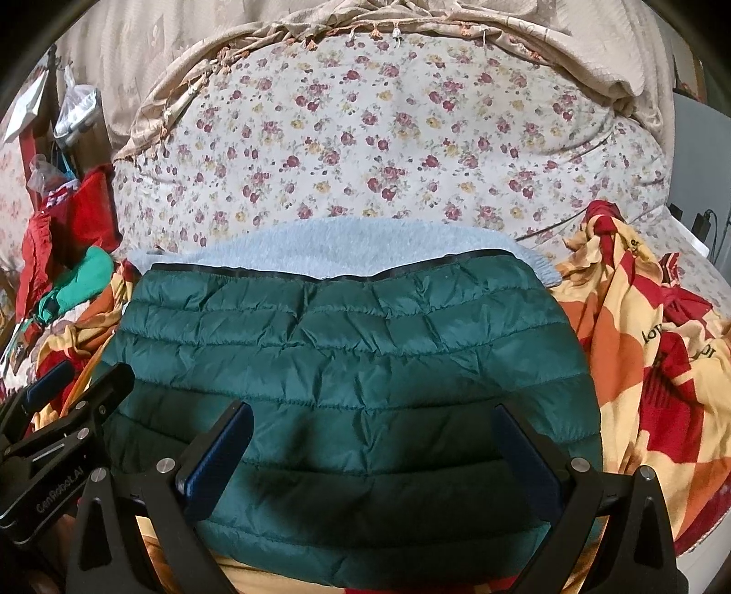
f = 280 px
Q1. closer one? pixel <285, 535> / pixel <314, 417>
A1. Pixel <285, 535>

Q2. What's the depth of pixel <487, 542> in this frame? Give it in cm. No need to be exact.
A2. Around 11 centimetres

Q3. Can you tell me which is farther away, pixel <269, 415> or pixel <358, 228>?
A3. Pixel <358, 228>

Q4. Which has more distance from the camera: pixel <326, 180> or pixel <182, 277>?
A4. Pixel <326, 180>

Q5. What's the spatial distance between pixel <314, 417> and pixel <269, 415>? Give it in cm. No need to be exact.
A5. Around 3 centimetres

